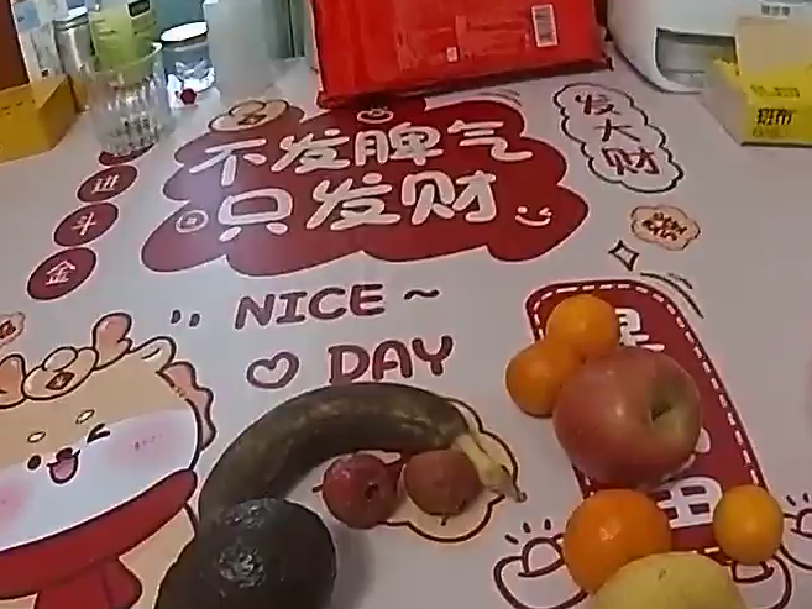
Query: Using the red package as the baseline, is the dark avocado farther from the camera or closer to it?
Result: Closer
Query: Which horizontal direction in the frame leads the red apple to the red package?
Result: Left
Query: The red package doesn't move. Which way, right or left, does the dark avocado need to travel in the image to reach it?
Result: Right
